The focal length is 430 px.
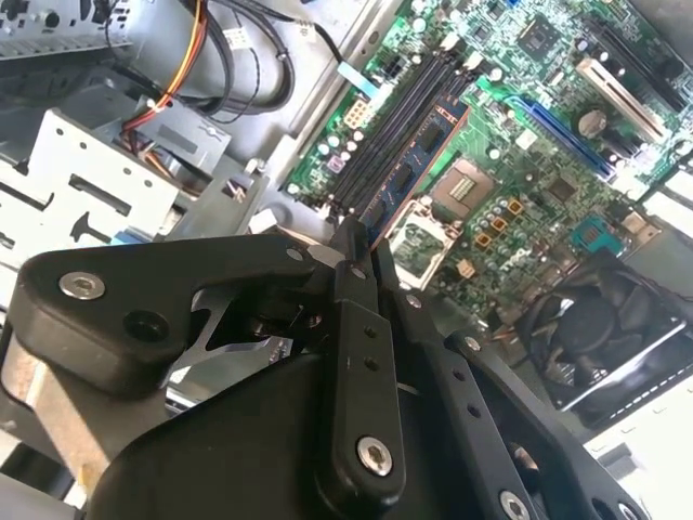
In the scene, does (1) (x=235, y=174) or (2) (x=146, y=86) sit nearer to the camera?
(2) (x=146, y=86)

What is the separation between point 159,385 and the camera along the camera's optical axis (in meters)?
0.070

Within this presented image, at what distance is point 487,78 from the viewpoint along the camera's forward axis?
0.305 m

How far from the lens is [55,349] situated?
0.065m

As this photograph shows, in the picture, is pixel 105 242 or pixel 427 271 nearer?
pixel 105 242

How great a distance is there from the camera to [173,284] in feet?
0.267

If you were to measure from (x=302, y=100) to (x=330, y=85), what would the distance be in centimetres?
2.5

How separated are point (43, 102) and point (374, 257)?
20.6cm

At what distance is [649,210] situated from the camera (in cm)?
34.0

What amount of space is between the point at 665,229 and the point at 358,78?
25.4 centimetres

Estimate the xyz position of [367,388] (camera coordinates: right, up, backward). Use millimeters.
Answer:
(4, -23, -76)

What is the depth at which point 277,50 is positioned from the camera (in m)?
0.300

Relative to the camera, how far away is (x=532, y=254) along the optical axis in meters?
0.377

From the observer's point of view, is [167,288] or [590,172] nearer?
[167,288]

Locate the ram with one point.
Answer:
(417, 163)

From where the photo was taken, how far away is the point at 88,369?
0.213 ft

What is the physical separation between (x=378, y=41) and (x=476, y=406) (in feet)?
0.931

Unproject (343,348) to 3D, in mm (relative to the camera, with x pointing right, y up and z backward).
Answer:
(0, -17, -83)
